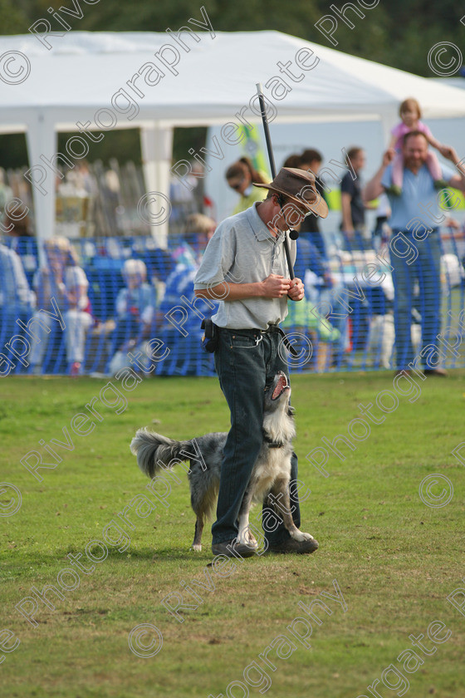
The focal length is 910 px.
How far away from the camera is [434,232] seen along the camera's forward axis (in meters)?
10.8

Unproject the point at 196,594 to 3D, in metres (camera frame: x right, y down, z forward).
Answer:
(-0.18, 1.24, 4.60)

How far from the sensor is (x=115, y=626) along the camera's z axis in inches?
166

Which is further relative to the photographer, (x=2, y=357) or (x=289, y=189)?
(x=2, y=357)

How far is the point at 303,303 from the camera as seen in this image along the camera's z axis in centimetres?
1167

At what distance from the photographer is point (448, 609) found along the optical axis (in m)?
4.30

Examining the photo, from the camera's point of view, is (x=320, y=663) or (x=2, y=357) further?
(x=2, y=357)

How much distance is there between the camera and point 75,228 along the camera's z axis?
777 inches

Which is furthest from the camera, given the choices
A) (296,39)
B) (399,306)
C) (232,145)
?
(232,145)

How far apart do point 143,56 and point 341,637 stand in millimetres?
12189

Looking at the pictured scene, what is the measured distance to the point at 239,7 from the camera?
35844mm

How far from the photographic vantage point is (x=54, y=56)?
14.7 metres

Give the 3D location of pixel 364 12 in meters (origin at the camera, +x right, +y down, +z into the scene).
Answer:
(5.70, -14.56, 39.34)

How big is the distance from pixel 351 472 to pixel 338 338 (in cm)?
489

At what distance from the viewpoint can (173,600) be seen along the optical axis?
4516mm

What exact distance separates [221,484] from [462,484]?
2398 millimetres

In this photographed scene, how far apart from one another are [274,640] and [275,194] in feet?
7.89

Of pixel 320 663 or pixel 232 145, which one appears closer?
pixel 320 663

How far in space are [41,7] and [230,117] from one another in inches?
1273

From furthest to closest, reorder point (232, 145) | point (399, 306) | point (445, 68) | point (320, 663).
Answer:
point (445, 68) > point (232, 145) > point (399, 306) > point (320, 663)

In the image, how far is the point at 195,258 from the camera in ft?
40.9

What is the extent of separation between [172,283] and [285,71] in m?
3.96

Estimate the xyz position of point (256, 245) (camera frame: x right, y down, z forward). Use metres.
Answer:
(0.14, -0.58, 5.11)
